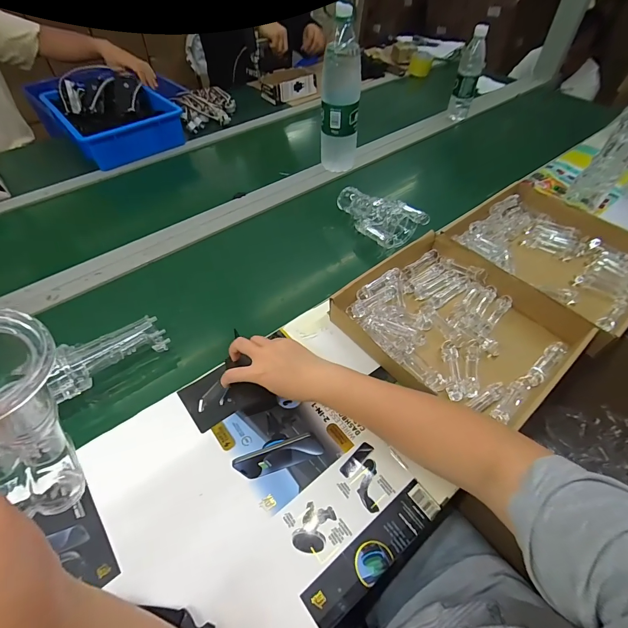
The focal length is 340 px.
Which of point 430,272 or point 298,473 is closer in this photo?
point 298,473

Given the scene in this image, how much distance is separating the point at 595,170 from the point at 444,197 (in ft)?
2.239

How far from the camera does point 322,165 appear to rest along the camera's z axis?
0.909 m

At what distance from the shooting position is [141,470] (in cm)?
43.5

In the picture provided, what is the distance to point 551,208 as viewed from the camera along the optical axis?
0.741 metres

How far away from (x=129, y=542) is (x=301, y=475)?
0.205 m

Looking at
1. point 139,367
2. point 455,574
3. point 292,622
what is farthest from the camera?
point 139,367

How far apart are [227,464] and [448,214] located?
51.74 inches

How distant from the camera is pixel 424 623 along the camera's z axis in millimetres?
381

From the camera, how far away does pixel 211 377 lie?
1.679ft

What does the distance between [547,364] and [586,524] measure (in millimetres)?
315

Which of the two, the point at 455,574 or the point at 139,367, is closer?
the point at 455,574

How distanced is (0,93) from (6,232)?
0.615m

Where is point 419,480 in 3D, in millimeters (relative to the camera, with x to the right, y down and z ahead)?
(132, 208, 427)

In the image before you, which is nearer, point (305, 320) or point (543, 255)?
point (305, 320)

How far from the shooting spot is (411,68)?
137.7cm

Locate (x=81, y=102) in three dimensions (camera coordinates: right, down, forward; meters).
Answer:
(-0.665, -0.607, 0.980)

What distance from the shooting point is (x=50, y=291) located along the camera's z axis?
64.1cm

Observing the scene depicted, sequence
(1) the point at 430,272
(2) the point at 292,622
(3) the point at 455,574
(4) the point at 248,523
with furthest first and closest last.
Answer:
(1) the point at 430,272, (3) the point at 455,574, (4) the point at 248,523, (2) the point at 292,622

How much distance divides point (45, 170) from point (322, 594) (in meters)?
1.318

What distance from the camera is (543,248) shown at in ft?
2.276

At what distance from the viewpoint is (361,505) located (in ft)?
1.345

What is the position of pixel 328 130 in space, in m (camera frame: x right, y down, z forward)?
(0.035, -0.440, 0.821)
